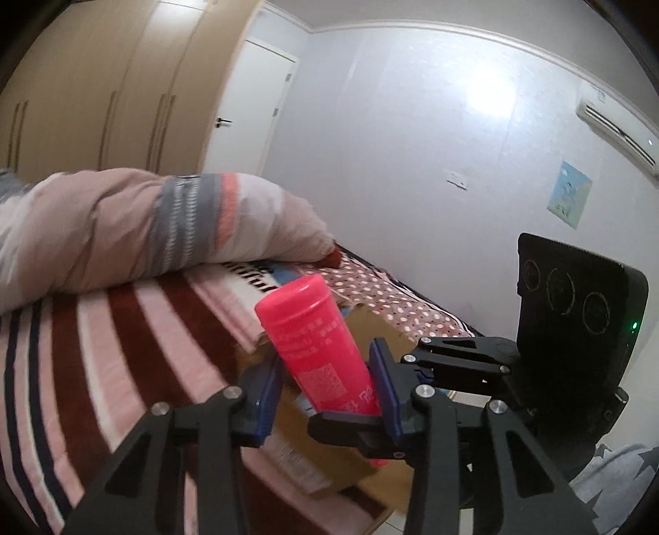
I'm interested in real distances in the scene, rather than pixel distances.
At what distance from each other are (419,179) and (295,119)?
1576 millimetres

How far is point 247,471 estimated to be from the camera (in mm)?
232

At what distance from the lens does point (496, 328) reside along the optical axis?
1.62 m

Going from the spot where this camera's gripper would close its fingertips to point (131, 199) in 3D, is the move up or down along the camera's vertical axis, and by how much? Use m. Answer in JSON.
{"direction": "up", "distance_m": 0.197}

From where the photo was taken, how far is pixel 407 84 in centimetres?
159.7

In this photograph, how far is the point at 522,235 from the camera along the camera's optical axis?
0.372 feet

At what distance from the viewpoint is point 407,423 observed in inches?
2.73

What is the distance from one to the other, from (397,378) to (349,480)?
15.4 centimetres

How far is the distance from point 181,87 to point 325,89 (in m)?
1.45

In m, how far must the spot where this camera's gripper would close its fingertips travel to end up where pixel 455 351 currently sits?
0.09

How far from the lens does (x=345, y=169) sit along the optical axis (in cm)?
215.4

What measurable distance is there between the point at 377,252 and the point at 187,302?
6.054 feet

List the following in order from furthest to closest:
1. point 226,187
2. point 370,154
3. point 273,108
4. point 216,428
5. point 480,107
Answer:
1. point 273,108
2. point 370,154
3. point 480,107
4. point 226,187
5. point 216,428

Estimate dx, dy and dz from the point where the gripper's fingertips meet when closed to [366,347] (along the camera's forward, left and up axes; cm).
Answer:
(18.9, -5.1, -5.5)

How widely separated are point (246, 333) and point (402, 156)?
1.90 meters

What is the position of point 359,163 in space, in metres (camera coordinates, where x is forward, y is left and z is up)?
(2.055, -0.275, 1.017)

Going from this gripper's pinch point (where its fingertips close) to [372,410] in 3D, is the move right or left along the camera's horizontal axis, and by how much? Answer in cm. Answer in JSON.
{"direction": "right", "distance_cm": 2.0}

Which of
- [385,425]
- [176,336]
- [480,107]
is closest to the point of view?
[385,425]

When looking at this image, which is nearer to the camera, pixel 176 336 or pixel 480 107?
pixel 176 336

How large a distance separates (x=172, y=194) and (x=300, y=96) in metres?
2.60

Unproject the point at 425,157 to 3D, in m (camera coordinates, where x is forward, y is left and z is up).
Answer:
(1.701, -0.755, 0.942)

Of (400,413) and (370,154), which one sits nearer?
(400,413)

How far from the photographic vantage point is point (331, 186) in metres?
2.29

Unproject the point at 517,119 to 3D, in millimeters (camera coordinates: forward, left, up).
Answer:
(1171, -1379, 1161)

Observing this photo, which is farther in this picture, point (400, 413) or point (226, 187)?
point (226, 187)

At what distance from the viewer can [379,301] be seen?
2.303ft

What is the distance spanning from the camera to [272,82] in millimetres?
2187
